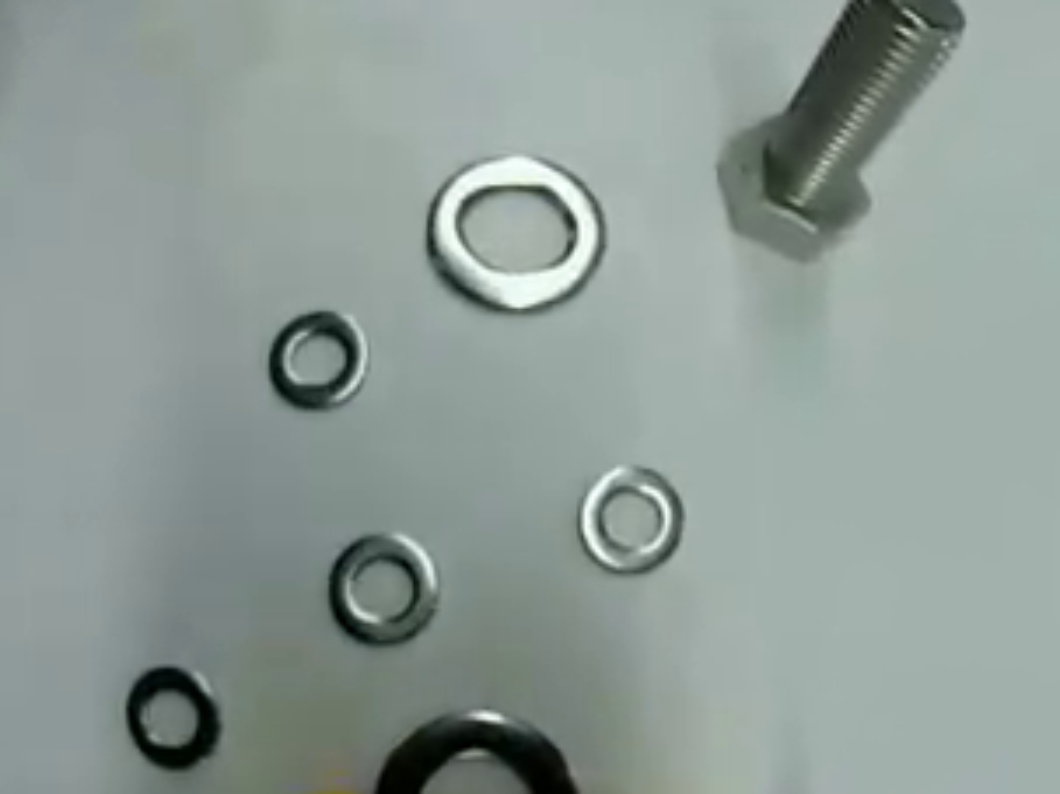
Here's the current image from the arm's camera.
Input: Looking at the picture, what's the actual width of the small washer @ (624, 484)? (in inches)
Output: Somewhere near 0.8 inches.
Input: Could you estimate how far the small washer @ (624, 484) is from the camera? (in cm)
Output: Roughly 13.1 centimeters from the viewpoint.
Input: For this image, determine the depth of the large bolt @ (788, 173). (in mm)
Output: The large bolt @ (788, 173) sits about 123 millimeters away.
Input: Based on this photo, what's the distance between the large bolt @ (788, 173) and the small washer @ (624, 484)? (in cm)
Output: Best guess: 6.9 centimeters.
